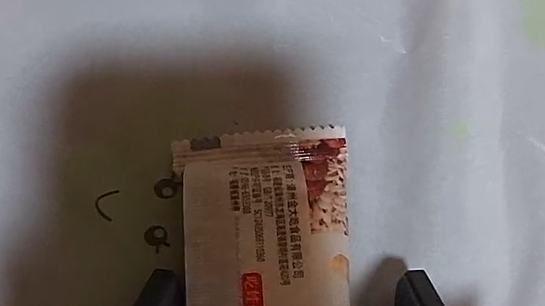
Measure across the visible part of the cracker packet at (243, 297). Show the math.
True span ≈ 4.2 cm
Opposite edges: (187, 302), (347, 288)
Apparent span = √((347 - 187)² + (302 - 288)²) = 161 px
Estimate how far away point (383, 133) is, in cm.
14.4
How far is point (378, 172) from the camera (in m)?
0.140
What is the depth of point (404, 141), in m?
0.144
